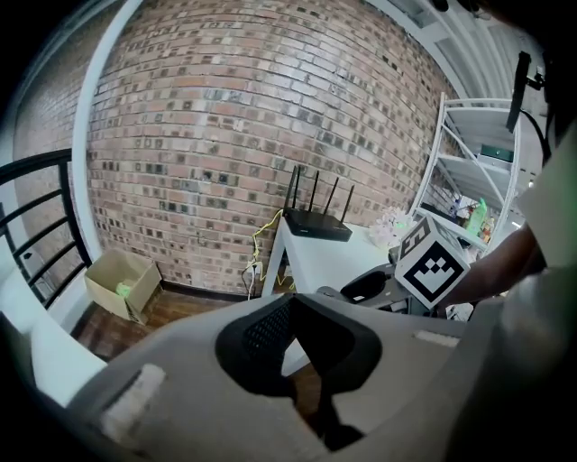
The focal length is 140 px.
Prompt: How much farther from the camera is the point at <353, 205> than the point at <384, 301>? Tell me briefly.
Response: I'd say 0.61 m.

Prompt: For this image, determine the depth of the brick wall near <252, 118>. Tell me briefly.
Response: Roughly 0.48 m.

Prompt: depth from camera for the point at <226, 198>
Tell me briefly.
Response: It's about 0.61 m away.

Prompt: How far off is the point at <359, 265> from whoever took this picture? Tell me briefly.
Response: Estimated at 0.39 m.

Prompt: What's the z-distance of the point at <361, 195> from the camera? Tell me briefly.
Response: Close to 0.73 m.

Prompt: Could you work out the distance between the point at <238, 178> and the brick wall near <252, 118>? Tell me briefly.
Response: Around 0.27 m.

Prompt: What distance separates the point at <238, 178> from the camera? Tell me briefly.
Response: 0.58 m, roughly.

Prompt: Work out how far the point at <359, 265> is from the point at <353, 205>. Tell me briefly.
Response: They're about 0.46 m apart.

